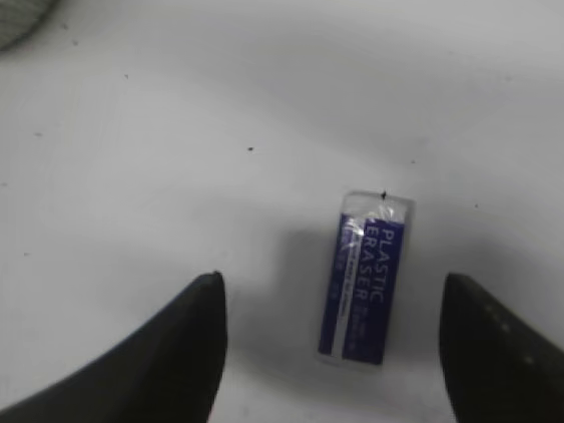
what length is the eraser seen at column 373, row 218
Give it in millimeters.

53 millimeters.

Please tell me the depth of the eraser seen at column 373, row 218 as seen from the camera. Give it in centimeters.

15.5 centimeters.

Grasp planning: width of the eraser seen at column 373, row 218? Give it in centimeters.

2.0 centimeters.

